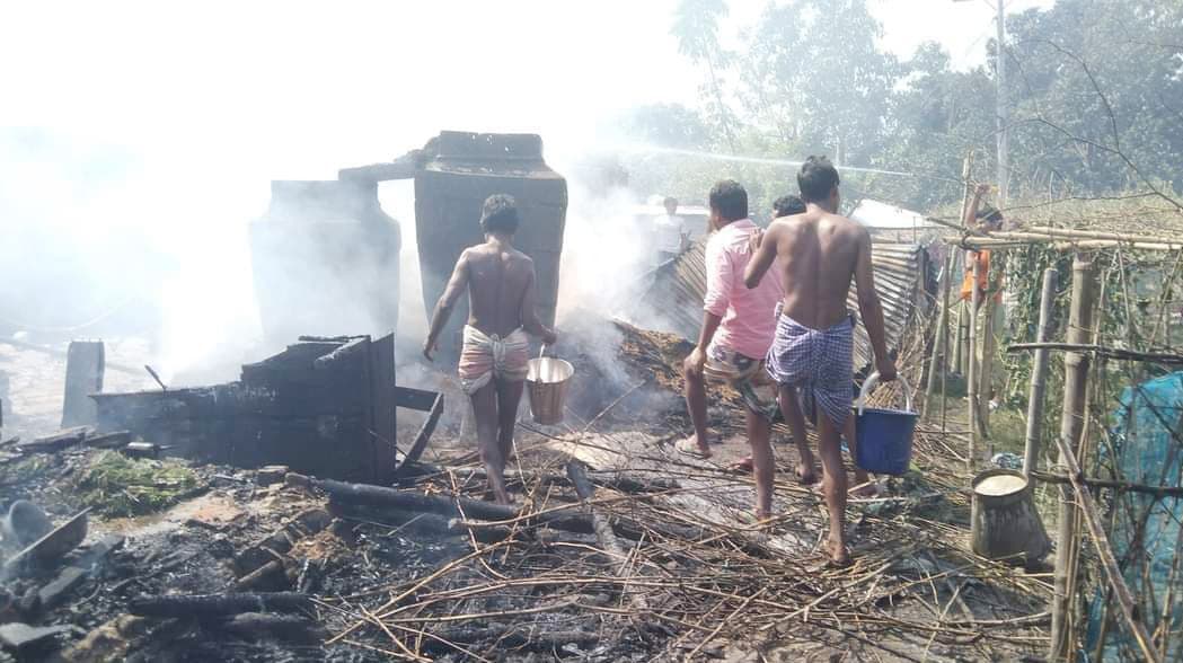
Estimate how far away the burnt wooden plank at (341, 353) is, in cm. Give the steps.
Endpoints: (314, 367), (368, 336)
True size ≈ 39.8 cm
Apparent size = sqrt((368 - 314)^2 + (367 - 336)^2) = 62 px
Focal length ≈ 830 px
Distance from the camera = focal length * true size / apparent size = 830 * 39.8 / 62 = 532.8 cm
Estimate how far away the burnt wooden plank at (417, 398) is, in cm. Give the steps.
Endpoints: (394, 387), (441, 395)
True size ≈ 35.7 cm
Apparent size = sqrt((441 - 394)^2 + (395 - 387)^2) = 48 px
Distance from the camera = focal length * true size / apparent size = 830 * 35.7 / 48 = 617.3 cm
